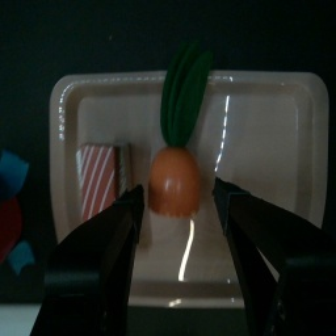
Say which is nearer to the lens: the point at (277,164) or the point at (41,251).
the point at (277,164)
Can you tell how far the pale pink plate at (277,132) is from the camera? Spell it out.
nineteen centimetres
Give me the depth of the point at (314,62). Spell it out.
eighteen centimetres
